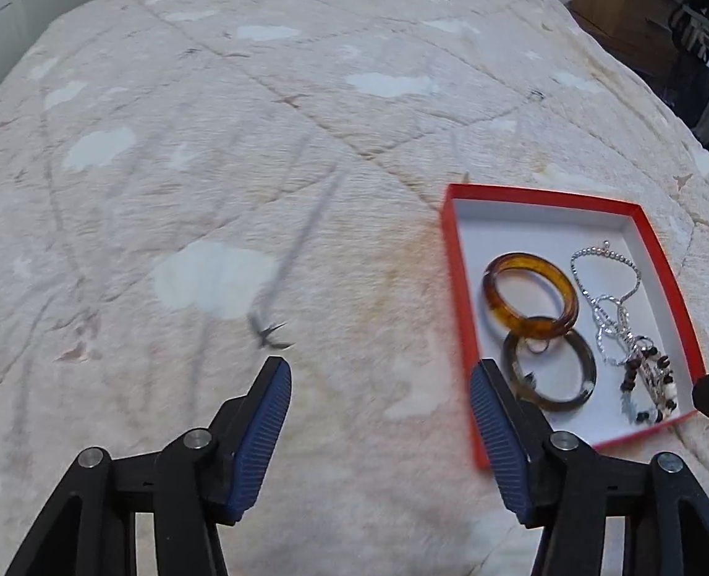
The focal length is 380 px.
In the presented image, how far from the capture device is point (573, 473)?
2.38 inches

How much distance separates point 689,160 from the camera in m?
0.40

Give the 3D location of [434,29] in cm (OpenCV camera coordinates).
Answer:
(14.0, -47.4, 57.4)

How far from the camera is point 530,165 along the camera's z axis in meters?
0.36

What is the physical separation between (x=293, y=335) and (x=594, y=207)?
283mm

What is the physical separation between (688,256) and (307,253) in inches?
15.97

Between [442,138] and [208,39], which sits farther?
[208,39]

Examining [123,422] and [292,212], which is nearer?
[123,422]

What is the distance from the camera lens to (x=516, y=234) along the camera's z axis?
30.2 centimetres

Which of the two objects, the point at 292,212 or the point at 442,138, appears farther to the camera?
the point at 442,138

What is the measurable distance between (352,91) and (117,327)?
0.36 meters

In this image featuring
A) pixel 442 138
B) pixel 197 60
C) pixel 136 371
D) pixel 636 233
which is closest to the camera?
pixel 136 371

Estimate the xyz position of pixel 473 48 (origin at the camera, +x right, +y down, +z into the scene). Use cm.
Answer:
(20.0, -41.3, 54.1)

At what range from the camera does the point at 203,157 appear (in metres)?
0.34

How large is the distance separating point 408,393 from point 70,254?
30.8cm

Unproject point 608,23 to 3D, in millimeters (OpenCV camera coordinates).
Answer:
(1067, -1122, 1053)

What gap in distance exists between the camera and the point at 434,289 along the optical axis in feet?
0.89

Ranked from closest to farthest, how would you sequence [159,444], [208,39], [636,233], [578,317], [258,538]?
[258,538] → [159,444] → [578,317] → [636,233] → [208,39]

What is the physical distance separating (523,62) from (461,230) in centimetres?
46.5

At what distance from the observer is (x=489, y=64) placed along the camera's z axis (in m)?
0.51

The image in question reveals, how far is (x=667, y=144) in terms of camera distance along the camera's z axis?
407mm

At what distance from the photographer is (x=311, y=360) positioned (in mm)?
239

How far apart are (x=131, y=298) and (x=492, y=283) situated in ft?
0.88
